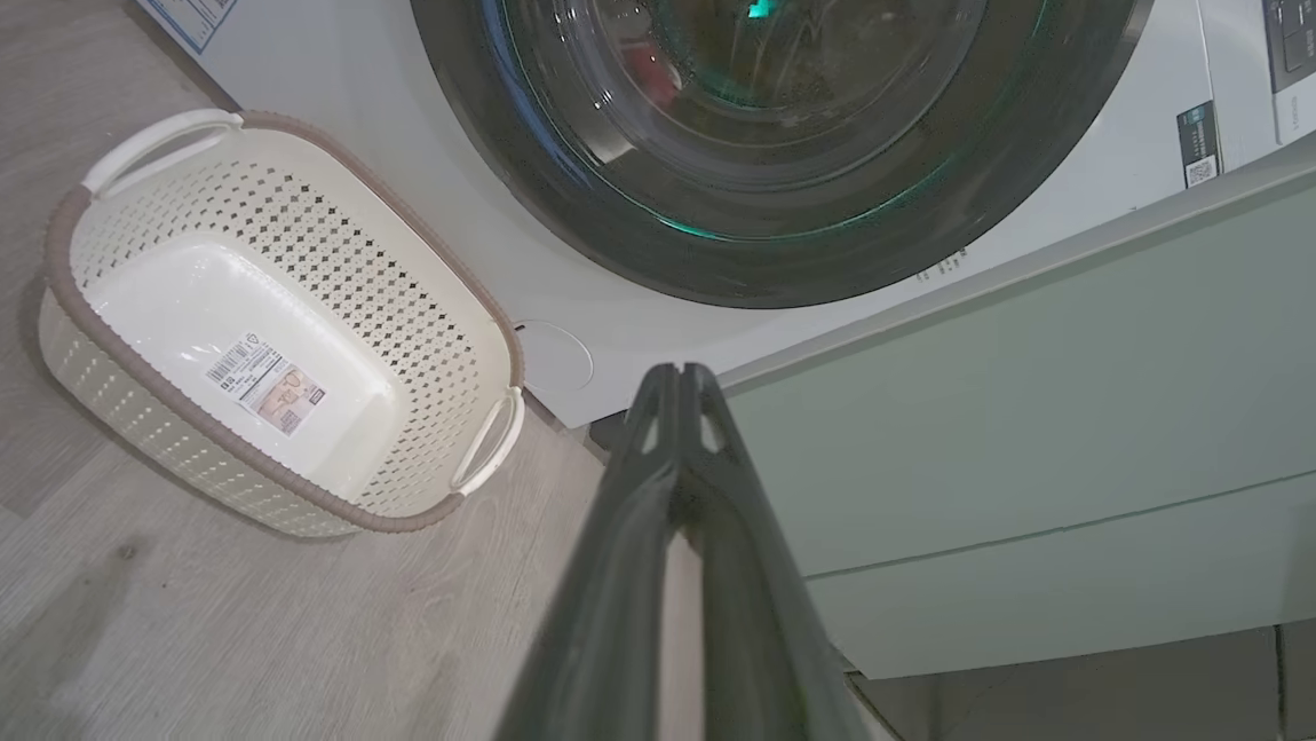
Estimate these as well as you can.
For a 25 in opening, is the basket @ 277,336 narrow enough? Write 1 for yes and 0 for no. 1
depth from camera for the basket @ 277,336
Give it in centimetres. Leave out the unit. 48.1
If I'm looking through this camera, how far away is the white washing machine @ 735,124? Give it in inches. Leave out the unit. 18.1
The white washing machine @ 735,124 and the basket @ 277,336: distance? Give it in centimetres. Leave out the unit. 43.2
